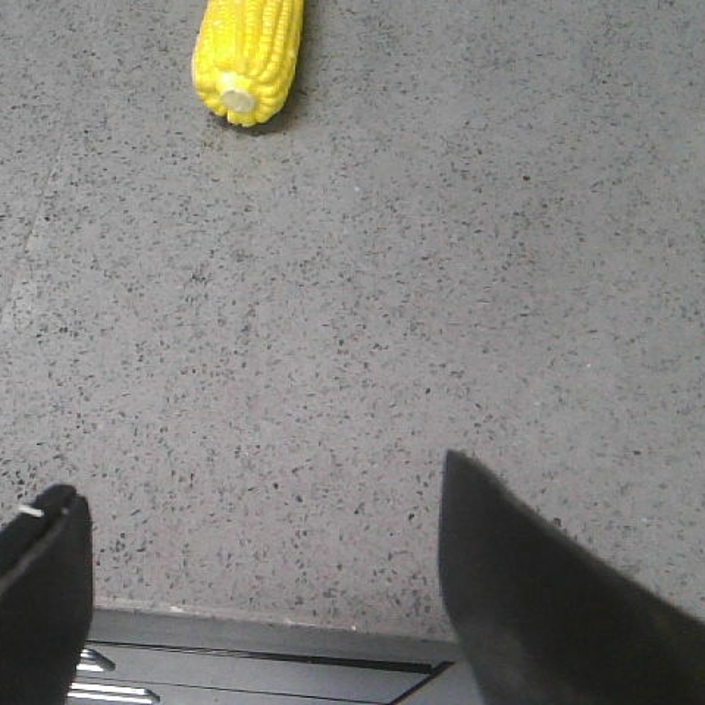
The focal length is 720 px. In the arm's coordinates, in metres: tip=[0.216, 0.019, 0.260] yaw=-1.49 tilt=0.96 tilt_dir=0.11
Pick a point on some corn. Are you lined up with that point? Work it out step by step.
Corn: pixel (246, 55)
Where the gripper would land, going straight down: (295, 690)
Offset right in the image ≈ -0.010 m
Offset up in the image ≈ 0.273 m
Image right, in the arm's axes = (cos(yaw), sin(yaw)) = (cos(-1.49), sin(-1.49)) = (0.081, -0.997)
Image up, in the arm's axes = (-sin(yaw), cos(yaw)) = (0.997, 0.081)
Move = offset right · image right + offset up · image up = -0.010 · (0.081, -0.997) + 0.273 · (0.997, 0.081) = (0.271, 0.032) m
New position = tip + move = (0.216, 0.019) + (0.271, 0.032) = (0.487, 0.051) m
Distance to move = √(0.271² + 0.032²) = 0.273 m
Lined up (within 0.02 m)? 0.273 ≥ 0.02, so no
